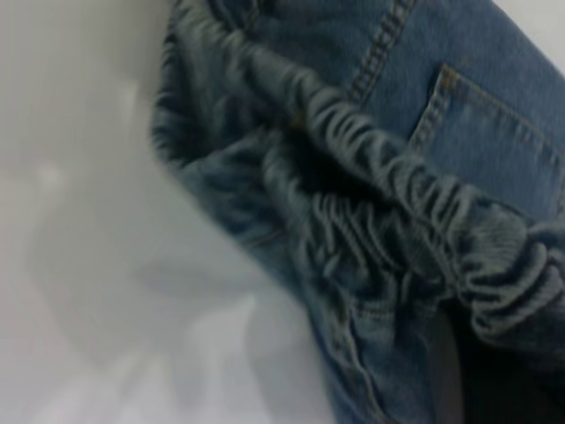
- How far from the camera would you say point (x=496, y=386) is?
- That's 9.1 centimetres.
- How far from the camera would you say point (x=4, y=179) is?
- That's 16.5 centimetres.
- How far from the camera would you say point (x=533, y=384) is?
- That's 9.9 centimetres.
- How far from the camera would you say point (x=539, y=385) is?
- That's 9.9 centimetres.
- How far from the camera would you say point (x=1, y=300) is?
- That's 16.5 centimetres.
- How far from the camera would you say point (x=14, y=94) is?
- That's 16.6 centimetres.
